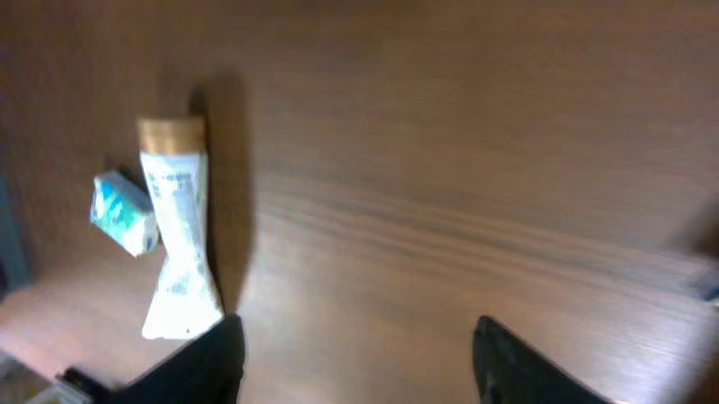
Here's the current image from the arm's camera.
- Express the location of the teal packet relative to the camera as a 3D vector in centimeters, with the axes being x right, y up, z backward.
= (-22.4, -0.8, -34.3)
- x, y, z in centimeters of the white tube relative to the camera (x right, y up, z backward)?
= (-15.6, -10.0, -33.1)
